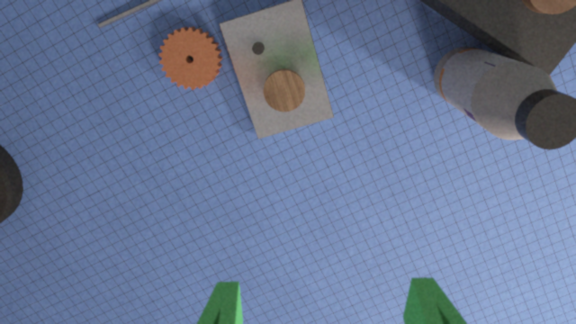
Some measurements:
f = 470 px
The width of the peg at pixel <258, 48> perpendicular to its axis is 0.01m.
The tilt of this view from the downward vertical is 20°.
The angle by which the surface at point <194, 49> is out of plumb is 90°.
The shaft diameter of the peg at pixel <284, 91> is 0.03m.
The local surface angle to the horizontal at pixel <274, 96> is 0°.
